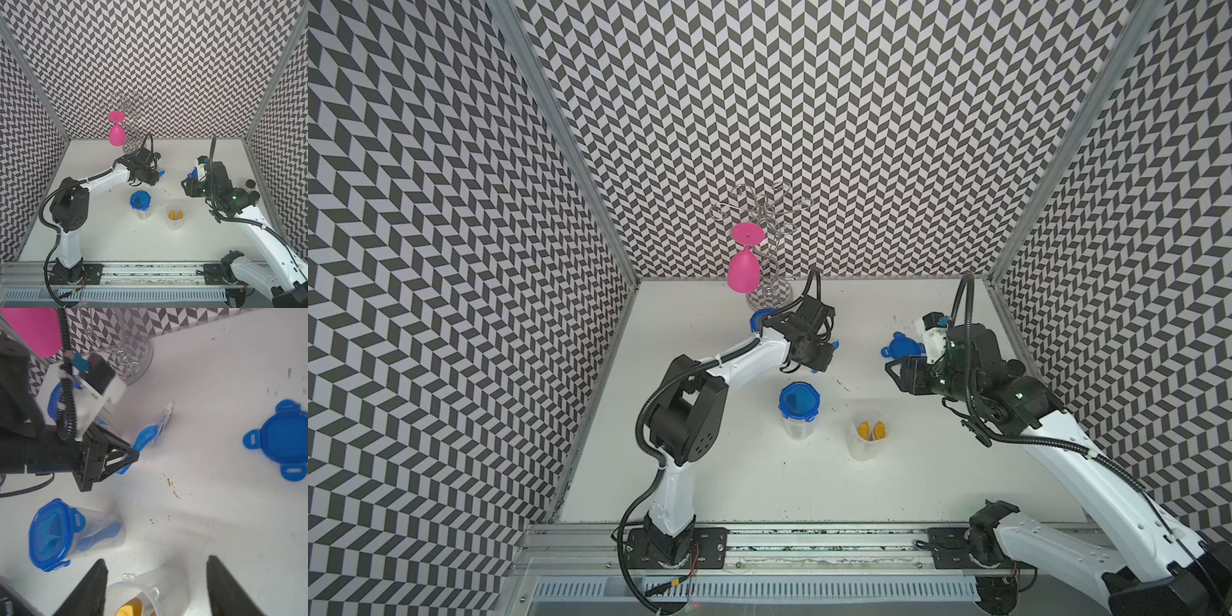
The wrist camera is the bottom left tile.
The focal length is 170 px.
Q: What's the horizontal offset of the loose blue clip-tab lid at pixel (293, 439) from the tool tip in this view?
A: right: 22.1 cm
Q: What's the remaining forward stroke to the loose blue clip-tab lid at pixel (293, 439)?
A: 19.5 cm
